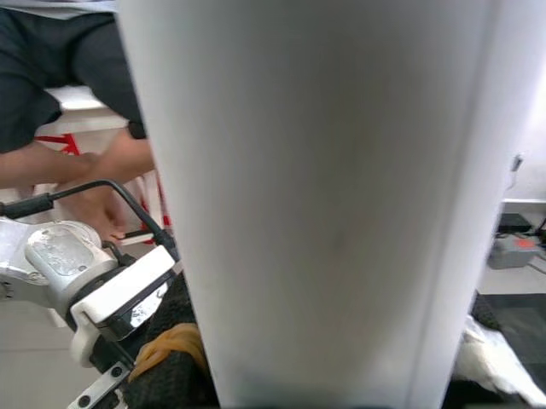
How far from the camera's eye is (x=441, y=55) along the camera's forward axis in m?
0.035

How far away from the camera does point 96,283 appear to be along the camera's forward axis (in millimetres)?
235

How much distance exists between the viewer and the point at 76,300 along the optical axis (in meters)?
0.223

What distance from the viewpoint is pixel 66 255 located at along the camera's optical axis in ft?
0.815

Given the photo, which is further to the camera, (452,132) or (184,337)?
(184,337)

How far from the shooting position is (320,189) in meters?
0.045

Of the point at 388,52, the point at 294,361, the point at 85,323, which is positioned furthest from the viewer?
the point at 85,323

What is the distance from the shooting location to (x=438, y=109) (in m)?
0.038

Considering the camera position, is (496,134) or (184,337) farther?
(184,337)

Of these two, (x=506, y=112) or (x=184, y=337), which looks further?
(x=184, y=337)

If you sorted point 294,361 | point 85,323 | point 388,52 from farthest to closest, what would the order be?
1. point 85,323
2. point 294,361
3. point 388,52

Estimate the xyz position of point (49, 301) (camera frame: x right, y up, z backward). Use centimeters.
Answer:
(-15.0, -6.9, -22.5)

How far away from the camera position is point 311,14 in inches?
1.39

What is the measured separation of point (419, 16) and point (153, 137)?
4.2 cm

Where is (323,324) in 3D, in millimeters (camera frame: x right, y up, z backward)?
(8, -21, -57)

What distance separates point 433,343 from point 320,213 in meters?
0.032

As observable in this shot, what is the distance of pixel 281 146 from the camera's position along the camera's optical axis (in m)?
0.043

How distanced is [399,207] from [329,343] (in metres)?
0.028

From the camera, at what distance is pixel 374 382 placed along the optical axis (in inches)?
2.48

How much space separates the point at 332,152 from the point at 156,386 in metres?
0.054

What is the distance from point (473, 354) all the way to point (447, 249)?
0.102 ft

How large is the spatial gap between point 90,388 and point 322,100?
0.769ft

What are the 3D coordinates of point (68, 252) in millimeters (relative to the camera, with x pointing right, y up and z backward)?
(-155, -40, -252)
